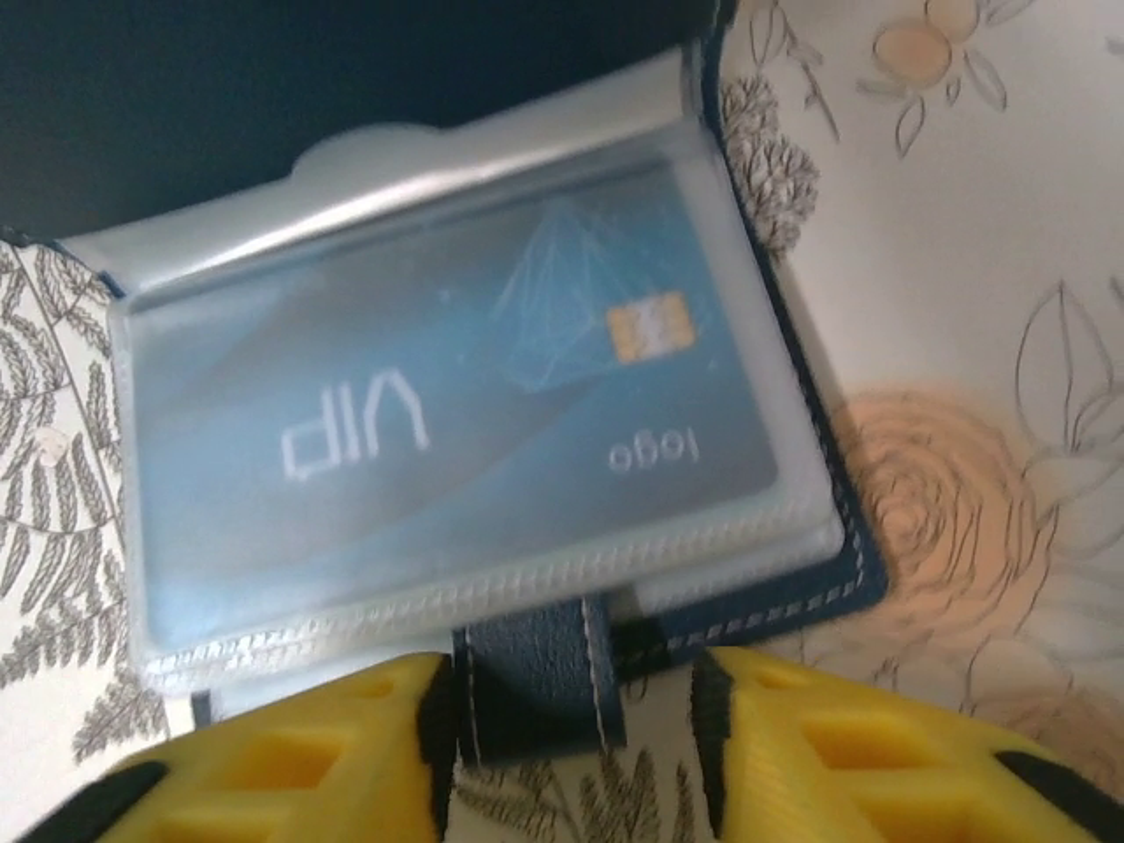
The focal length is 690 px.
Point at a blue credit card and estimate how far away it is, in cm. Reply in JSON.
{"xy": [427, 403], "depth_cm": 9.6}
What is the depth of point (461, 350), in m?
0.10
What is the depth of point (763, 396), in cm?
9.3
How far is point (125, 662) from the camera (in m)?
0.11
